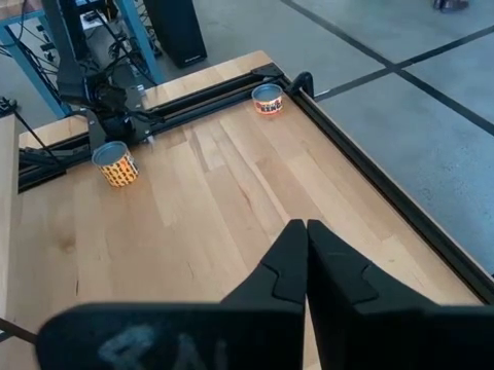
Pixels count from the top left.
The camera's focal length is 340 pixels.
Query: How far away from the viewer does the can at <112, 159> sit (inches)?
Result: roughly 23.4 in
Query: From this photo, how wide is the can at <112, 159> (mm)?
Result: roughly 58 mm
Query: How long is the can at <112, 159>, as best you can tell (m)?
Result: roughly 0.086 m
